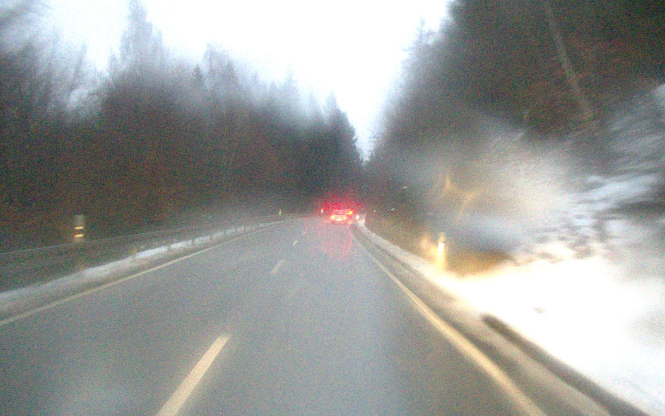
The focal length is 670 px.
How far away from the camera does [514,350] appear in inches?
298

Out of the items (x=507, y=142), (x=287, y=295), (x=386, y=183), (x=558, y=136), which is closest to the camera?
(x=287, y=295)

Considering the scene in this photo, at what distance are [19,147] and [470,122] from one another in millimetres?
27404

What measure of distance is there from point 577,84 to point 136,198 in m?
22.7

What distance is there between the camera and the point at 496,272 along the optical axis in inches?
515

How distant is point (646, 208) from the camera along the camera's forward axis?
11.7 m

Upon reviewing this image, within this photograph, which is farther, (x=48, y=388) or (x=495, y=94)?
(x=495, y=94)

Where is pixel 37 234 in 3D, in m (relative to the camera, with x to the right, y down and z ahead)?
(-9.06, 0.77, 20.87)

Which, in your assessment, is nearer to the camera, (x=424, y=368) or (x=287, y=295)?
(x=424, y=368)

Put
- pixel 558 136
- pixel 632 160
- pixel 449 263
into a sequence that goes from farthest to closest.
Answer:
pixel 558 136 → pixel 632 160 → pixel 449 263

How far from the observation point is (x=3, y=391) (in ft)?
19.0

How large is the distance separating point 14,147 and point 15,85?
194cm

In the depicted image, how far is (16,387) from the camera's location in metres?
5.82

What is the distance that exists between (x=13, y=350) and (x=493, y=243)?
9.44 meters

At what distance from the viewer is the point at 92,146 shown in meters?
41.9

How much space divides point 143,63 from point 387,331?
156 feet

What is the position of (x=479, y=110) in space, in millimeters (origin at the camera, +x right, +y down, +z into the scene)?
(8231, -5219, 37131)

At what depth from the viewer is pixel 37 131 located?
21.6 meters

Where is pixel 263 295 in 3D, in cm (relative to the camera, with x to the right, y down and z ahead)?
(-121, 148, 1187)

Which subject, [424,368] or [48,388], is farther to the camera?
[424,368]

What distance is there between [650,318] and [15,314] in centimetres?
847

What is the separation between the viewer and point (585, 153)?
18.8 m

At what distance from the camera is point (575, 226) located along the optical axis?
1283cm
